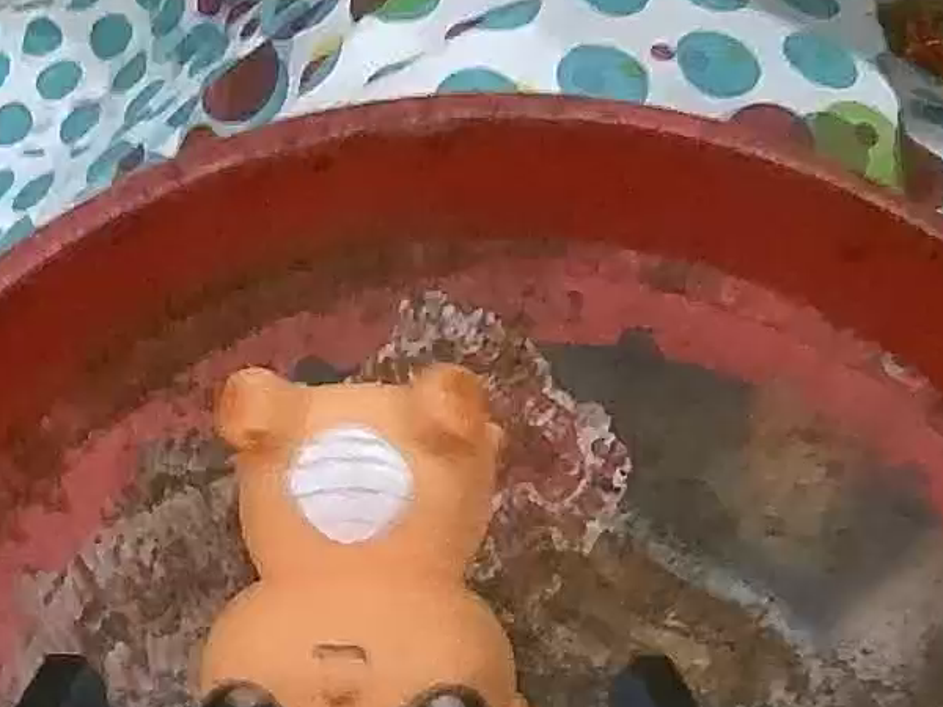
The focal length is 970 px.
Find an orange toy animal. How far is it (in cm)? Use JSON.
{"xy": [359, 693], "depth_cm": 13.7}
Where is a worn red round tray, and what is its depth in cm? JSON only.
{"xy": [813, 453], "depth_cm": 20.9}
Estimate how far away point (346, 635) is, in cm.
14.1
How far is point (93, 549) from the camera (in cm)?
19.4
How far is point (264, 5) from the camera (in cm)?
36.2
